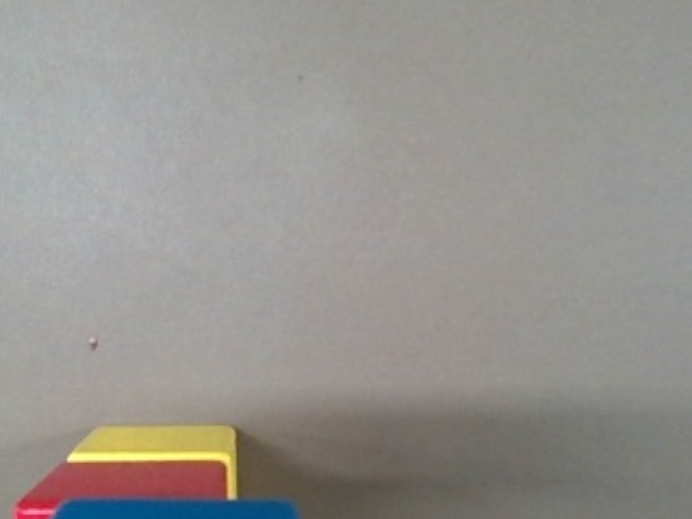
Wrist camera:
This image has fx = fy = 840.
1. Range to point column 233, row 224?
about 0.288 meters
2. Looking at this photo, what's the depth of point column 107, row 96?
about 0.285 meters
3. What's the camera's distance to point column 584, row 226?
about 0.300 meters
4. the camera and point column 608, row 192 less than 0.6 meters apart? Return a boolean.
true
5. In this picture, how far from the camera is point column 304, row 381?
about 0.289 meters
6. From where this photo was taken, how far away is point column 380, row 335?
about 0.292 meters
